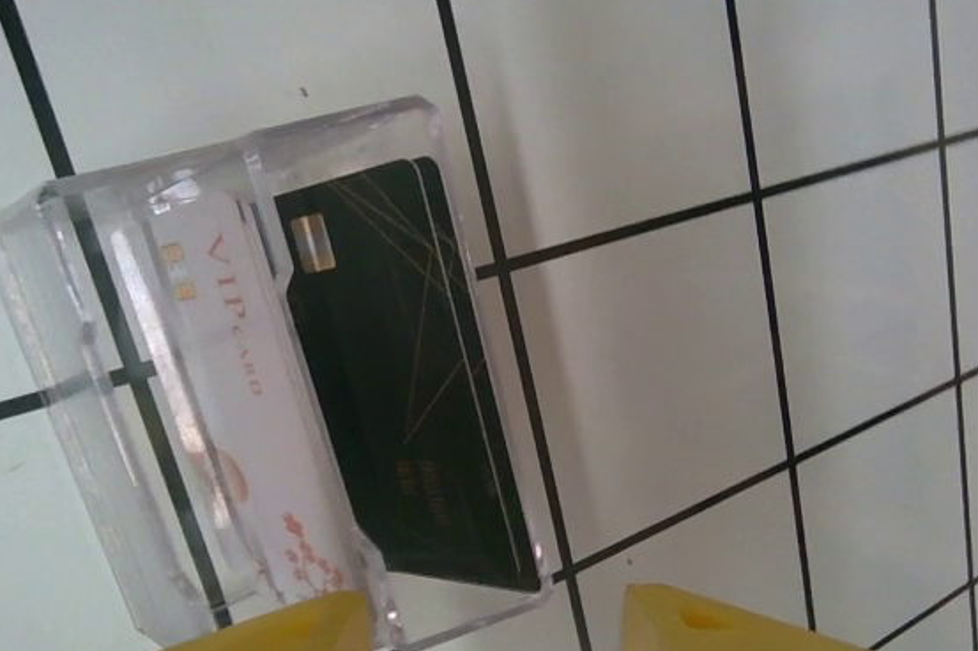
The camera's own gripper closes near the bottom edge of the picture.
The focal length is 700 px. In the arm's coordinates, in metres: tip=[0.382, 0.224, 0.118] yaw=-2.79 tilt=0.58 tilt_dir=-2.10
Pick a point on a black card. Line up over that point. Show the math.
Black card: at (411, 379)
Spot straight below the gripper: (354, 500)
Gap right in the image ≈ 0.008 m
Gap up in the image ≈ 0.028 m
Image right, in the arm's axes = (cos(yaw), sin(yaw)) = (cos(-2.79), sin(-2.79)) = (-0.939, -0.344)
Image up, in the arm's axes = (-sin(yaw), cos(yaw)) = (0.344, -0.939)
Move = gap right × image right + gap up × image up = 0.008 × (-0.939, -0.344) + 0.028 × (0.344, -0.939) = (0.002, -0.029) m
New position = tip + move = (0.382, 0.224) + (0.002, -0.029) = (0.384, 0.195) m
Length of the move = √(0.002² + (-0.029)²) = 0.029 m
Lined up before moving (within 0.02 m)? 0.029 ≥ 0.02, so no
